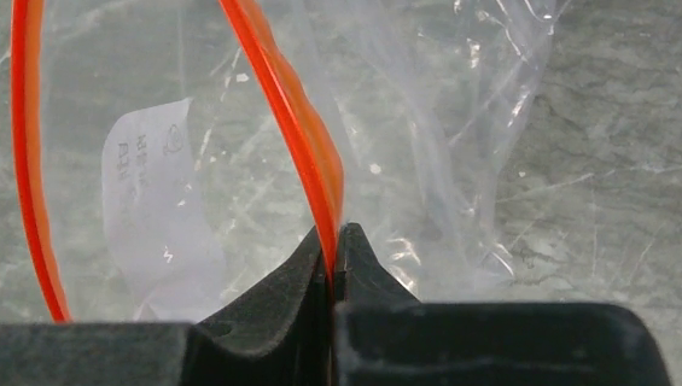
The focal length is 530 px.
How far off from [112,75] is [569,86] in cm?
31.7

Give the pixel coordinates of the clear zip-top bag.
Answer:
[417,63]

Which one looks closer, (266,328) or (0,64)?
(266,328)

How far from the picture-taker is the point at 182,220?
0.359 metres

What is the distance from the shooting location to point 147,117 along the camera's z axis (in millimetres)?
366

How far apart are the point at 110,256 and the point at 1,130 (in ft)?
0.397

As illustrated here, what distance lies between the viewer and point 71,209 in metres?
0.367

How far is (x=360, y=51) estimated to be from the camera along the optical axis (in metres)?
0.358

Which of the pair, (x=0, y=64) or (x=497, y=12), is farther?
(x=0, y=64)

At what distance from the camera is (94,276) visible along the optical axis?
0.364 m

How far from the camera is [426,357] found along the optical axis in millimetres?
33

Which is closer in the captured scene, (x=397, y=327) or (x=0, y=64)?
(x=397, y=327)

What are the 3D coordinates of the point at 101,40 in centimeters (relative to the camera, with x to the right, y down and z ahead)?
(-17.0, -10.9, 37.3)

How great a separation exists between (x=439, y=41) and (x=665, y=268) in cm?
21.1

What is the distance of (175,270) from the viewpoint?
35.7cm

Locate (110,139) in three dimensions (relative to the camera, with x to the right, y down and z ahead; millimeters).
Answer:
(-160, -38, 368)

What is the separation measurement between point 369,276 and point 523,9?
1.019 ft

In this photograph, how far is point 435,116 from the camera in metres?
0.352
